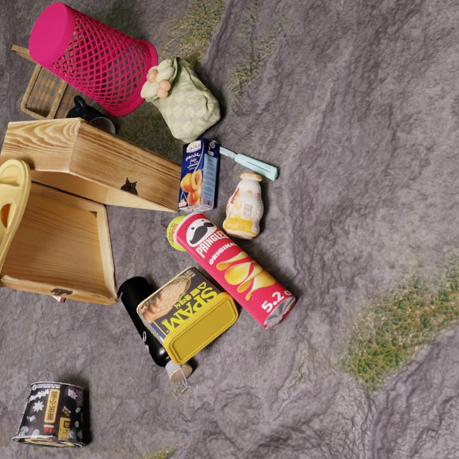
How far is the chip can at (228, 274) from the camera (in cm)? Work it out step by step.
Opposite edges: (180, 220), (285, 317)
True span parallel to the image plane ≈ 23.1 cm
Span in the image = sqrt((285 - 180)^2 + (317 - 220)^2) = 143 px
Focal length ≈ 580 px
Depth = focal length * true span / span in the image = 580 * 23.1 / 143 = 93.7 cm
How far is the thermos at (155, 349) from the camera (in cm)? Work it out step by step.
Opposite edges: (127, 280), (186, 386)
True span parallel to the image plane ≈ 21.8 cm
Span in the image = sqrt((186 - 127)^2 + (386 - 280)^2) = 121 px
Depth = focal length * true span / span in the image = 580 * 21.8 / 121 = 104.5 cm
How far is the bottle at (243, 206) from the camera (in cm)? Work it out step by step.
Opposite edges: (251, 172), (239, 237)
True span parallel to the image plane ≈ 11.2 cm
Span in the image = sqrt((251 - 239)^2 + (237 - 172)^2) = 66 px
Depth = focal length * true span / span in the image = 580 * 11.2 / 66 = 98.4 cm
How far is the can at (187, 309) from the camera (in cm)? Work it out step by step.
Opposite edges: (162, 346), (229, 294)
True span parallel to the image plane ≈ 14.1 cm
Span in the image = sqrt((229 - 162)^2 + (346 - 294)^2) = 85 px
Depth = focal length * true span / span in the image = 580 * 14.1 / 85 = 96.2 cm
